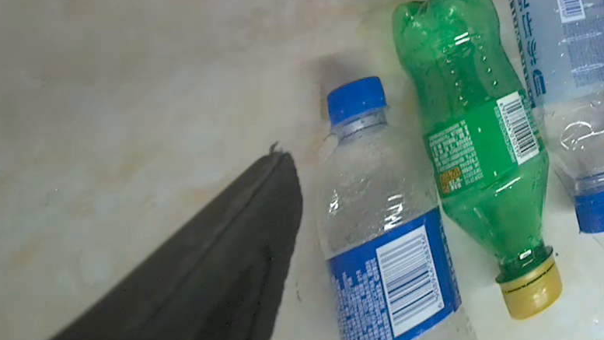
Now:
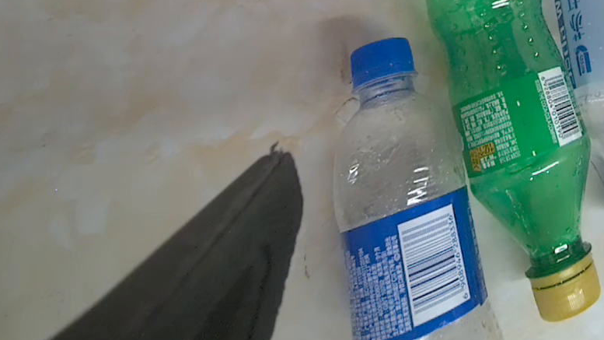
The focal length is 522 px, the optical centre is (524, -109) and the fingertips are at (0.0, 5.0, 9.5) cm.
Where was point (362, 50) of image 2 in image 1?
[337, 92]
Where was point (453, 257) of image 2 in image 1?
[428, 272]
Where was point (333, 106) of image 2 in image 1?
[315, 143]
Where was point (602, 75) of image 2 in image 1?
[555, 95]
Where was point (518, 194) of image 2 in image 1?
[485, 210]
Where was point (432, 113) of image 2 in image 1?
[404, 144]
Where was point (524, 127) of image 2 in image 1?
[485, 150]
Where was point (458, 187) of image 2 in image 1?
[430, 208]
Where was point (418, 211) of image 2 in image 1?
[394, 234]
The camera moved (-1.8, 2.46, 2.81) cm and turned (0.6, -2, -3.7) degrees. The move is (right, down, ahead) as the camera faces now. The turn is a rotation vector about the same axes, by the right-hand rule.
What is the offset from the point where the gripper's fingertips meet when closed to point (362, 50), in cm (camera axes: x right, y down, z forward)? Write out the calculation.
Same point in image 1: (337, 92)
Lens distortion: small, but non-square pixels can throw off triangulation
Estimated depth ~ 24.9 cm
Right of the camera ~ -7.7 cm
Down from the camera ~ 7.1 cm
Offset = (right, down, depth) - fingertips = (-7.7, 7.1, 24.9) - (0.0, 5.0, 9.5) = (-7.7, 2.1, 15.4) cm
Between the fingers? no
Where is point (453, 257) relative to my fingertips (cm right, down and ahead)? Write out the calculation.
Same point in image 1: (428, 272)
Lens distortion: small
Without the rotation = (428, 272) rotated by (-0.6, 2, 3.7) degrees = (422, 271)
Shift in x = 422 - 453 = -31 px
Pixels from centre = 422 - 524 = -102 px
Depth = (focal length * move right - pixels from centre * move ahead) / shift = (522 * (-1.8) - (-102) * 2.81) / (-31) = (-939.6 - (-286.62)) / (-31) = -652.98 / (-31) = 21.1 cm
Right of the camera ~ -2.9 cm
Down from the camera ~ 13.9 cm
Offset = (right, down, depth) - fingertips = (-2.9, 13.9, 21.1) - (0.0, 5.0, 9.5) = (-2.9, 8.9, 11.6) cm
Between the fingers? no
